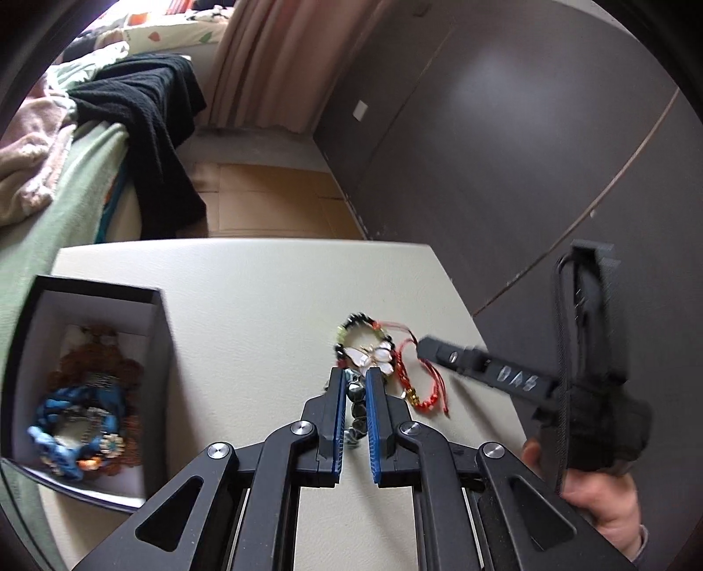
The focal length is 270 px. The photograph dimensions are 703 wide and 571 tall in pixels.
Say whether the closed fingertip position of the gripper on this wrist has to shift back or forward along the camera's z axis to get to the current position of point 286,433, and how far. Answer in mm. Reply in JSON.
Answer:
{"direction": "back", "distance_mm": 56}

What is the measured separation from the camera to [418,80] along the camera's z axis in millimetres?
670

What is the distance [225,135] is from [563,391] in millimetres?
1520

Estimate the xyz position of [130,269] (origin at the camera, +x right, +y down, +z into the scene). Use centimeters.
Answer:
(-17.6, -2.9, 15.8)

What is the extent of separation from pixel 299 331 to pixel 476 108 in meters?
0.748

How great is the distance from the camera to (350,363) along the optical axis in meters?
0.200

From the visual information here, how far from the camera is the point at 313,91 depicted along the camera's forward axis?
3.443ft

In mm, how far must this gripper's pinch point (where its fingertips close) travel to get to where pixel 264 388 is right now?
69

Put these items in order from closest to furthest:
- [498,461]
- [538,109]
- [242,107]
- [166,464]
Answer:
[498,461]
[166,464]
[538,109]
[242,107]

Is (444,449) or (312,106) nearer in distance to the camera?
(444,449)

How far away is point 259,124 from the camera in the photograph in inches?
44.22

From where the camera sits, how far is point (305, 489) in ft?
0.447

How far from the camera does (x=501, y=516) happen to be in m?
0.040

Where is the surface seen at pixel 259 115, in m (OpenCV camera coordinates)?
(-0.487, -0.979, 1.082)

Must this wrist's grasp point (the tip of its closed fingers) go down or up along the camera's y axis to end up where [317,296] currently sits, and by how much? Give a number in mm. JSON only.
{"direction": "up", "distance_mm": 42}

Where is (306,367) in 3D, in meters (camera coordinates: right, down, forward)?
(-0.033, 0.044, 0.185)

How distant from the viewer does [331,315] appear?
21.9 centimetres

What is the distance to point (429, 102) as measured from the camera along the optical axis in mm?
658

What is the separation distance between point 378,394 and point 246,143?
55.04 inches

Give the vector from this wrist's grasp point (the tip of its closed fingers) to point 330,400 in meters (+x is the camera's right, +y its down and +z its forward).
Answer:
(-0.008, 0.000, -0.035)

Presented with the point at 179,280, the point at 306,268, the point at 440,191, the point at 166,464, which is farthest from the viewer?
the point at 440,191

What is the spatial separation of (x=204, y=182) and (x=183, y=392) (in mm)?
987

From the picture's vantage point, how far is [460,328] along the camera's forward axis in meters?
0.273

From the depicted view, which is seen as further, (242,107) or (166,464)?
(242,107)

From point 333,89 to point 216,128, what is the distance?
65.2 cm

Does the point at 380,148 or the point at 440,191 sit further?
the point at 380,148

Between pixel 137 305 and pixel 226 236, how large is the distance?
0.724 meters
